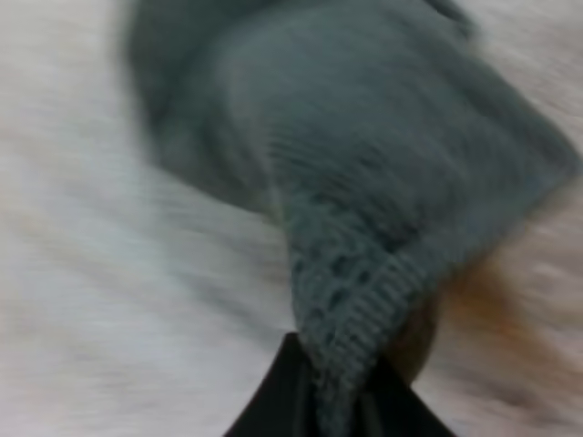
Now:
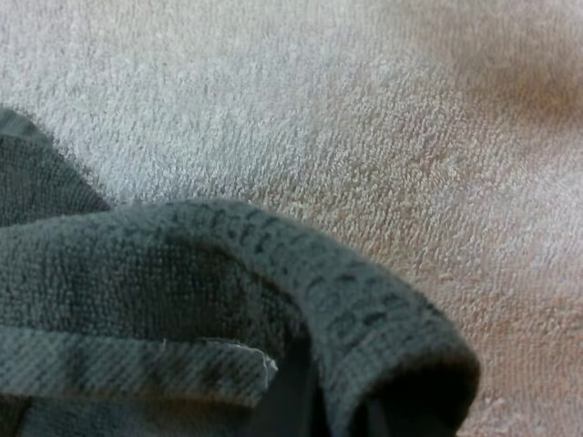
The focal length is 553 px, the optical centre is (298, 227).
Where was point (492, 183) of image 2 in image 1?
out of view
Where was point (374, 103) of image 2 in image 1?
out of view
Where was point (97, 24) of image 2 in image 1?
out of view
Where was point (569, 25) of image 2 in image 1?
out of view
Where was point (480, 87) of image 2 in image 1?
out of view
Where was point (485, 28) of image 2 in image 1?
out of view
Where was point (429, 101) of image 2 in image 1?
out of view
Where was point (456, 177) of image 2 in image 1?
out of view
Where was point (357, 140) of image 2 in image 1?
out of view
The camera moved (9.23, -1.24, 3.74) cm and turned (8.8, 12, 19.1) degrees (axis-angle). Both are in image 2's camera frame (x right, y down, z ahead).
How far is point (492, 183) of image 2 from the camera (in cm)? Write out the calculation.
Same point in image 1: out of view, so can't triangulate
Estimated depth ≈ 22.2 cm
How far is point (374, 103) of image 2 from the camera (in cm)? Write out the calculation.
Same point in image 1: out of view, so can't triangulate
Estimated depth ≈ 22.6 cm
